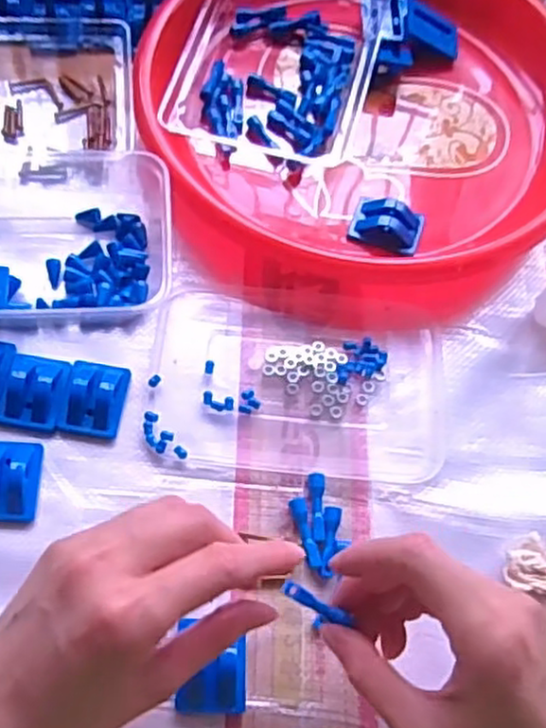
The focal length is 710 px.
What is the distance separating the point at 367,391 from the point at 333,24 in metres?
0.298

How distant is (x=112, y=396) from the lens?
1.279 ft

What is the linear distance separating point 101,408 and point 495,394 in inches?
9.04

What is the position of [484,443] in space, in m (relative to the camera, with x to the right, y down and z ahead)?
(0.120, 0.048, 0.415)

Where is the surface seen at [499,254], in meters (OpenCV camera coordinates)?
(0.138, -0.065, 0.462)

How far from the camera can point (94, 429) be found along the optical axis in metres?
0.388

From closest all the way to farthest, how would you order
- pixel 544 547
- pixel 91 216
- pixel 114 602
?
1. pixel 114 602
2. pixel 544 547
3. pixel 91 216

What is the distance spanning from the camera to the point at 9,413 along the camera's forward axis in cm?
38.4

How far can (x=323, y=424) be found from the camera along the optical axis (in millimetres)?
410

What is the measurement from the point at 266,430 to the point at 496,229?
20.1 cm

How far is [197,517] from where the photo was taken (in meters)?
0.276

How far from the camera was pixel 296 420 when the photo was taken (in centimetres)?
40.8

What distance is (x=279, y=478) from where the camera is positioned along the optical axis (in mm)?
390

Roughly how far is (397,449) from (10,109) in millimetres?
354

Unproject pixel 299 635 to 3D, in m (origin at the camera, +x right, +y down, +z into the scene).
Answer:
(0.013, 0.138, 0.347)

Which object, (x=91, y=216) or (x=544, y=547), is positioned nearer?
(x=544, y=547)

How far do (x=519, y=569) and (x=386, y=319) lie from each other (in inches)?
6.51

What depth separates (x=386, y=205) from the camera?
0.477 m

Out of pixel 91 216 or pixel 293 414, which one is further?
pixel 91 216

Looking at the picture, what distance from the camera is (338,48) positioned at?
533mm

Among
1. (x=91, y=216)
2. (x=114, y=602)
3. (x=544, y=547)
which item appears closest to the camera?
(x=114, y=602)

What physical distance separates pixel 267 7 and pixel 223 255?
0.717ft
